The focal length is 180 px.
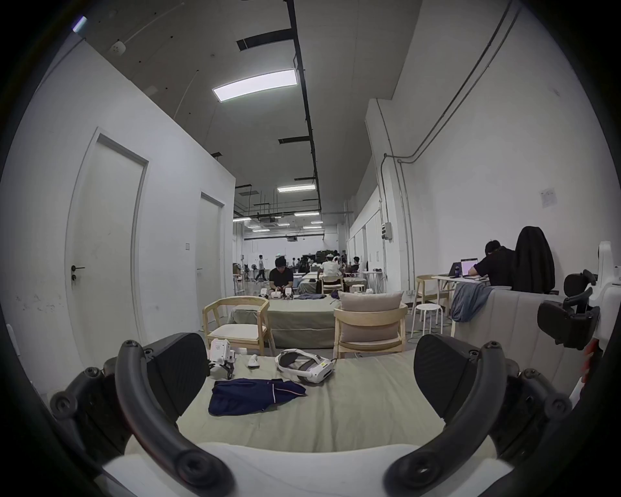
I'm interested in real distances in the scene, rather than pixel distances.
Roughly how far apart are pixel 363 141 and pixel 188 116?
587.2cm

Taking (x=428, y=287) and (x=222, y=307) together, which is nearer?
(x=428, y=287)

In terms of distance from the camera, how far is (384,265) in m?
4.59

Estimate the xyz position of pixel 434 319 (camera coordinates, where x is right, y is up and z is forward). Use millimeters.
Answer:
(2037, -1158, 2458)

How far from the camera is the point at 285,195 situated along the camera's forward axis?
8.61 m

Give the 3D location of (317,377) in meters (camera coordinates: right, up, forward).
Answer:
(0.032, -0.587, 0.708)

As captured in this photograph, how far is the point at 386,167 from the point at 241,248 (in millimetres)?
6492

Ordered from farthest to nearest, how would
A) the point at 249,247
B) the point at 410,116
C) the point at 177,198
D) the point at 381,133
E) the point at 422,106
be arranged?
the point at 249,247 > the point at 381,133 > the point at 410,116 > the point at 422,106 > the point at 177,198

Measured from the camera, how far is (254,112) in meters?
4.17

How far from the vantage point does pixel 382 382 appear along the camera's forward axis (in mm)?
660

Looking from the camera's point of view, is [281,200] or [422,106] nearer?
[422,106]

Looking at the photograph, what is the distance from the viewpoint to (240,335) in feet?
4.58

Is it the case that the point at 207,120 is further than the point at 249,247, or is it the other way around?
the point at 249,247

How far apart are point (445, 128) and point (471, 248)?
2.02 metres

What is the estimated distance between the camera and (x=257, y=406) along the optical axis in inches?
20.10

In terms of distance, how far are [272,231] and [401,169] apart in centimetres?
578.9

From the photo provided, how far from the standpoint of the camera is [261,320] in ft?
4.47

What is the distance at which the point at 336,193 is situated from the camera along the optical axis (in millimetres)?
8693

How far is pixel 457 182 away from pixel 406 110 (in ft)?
8.11

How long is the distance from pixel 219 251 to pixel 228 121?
4025 millimetres

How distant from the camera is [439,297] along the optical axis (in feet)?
7.66

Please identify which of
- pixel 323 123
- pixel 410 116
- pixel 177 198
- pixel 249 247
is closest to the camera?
pixel 177 198

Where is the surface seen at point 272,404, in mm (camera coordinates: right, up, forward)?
(-149, -610, 545)
